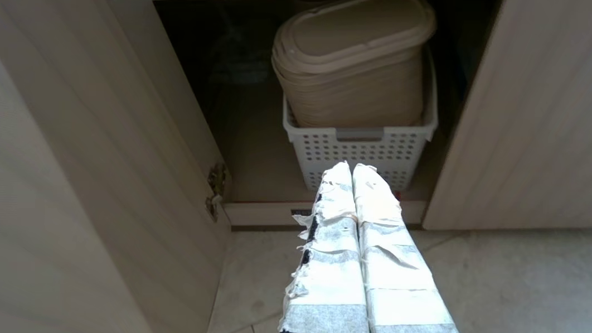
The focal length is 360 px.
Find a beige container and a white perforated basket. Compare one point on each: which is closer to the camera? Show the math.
Beige container: at (346, 59), depth ≈ 51.5 cm
White perforated basket: at (386, 148), depth ≈ 62.9 cm
Depths: 51.5 < 62.9
Closer to the camera: beige container
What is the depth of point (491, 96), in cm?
43.7
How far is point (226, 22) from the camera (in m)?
0.962
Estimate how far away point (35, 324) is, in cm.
31.1
